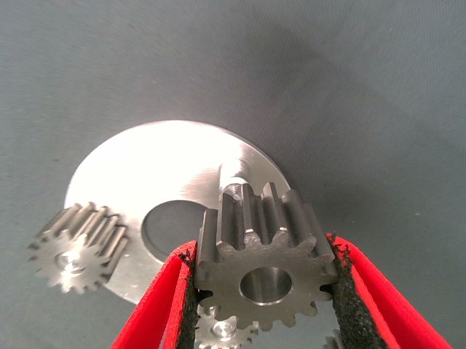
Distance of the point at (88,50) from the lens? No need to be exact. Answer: Maybe 13cm.
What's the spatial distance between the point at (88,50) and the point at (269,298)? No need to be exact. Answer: It's about 13cm.
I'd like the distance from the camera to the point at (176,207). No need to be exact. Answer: Roughly 16cm from the viewpoint.
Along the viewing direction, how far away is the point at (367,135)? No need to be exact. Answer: Looks like 15cm.
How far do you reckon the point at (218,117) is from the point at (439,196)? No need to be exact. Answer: Looks like 14cm.
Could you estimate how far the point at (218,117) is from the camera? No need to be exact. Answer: Around 14cm.
